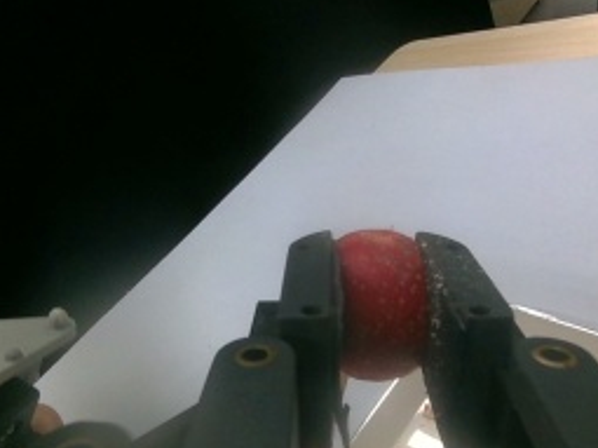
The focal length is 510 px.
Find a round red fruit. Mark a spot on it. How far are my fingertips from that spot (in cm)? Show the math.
Where the fingertips would meet: pixel (368, 273), depth ~ 11.2 cm
Round red fruit: pixel (378, 303), depth ~ 9.2 cm
Ahead = object depth - fingertip depth = 9.2 - 11.2 = -2.0 cm
Right of the fingertips ~ 0.0 cm
Down from the fingertips ~ 0.4 cm
Straight-line distance = sqrt(ahead**2 + right**2 + down**2) = sqrt((-2.0)**2 + 0.0**2 + 0.4**2) = 2.0 cm
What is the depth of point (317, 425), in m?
0.079
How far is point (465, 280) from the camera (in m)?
0.086
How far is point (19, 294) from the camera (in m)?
0.929
